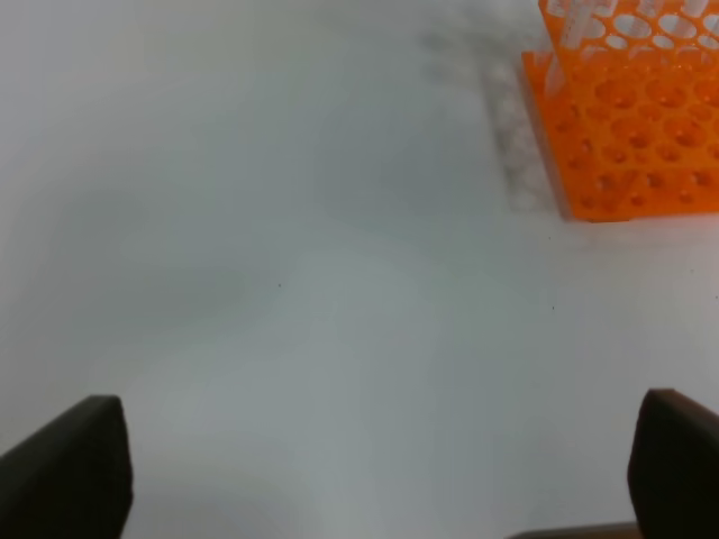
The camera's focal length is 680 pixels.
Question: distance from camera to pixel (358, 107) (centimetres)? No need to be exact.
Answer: around 53 centimetres

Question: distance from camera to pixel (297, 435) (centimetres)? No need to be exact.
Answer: around 38 centimetres

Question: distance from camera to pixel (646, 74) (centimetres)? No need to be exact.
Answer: around 54 centimetres

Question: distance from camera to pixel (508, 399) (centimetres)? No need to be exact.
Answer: around 40 centimetres

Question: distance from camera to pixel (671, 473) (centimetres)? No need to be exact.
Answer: around 9 centimetres

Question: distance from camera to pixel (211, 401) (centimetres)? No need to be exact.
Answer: around 39 centimetres

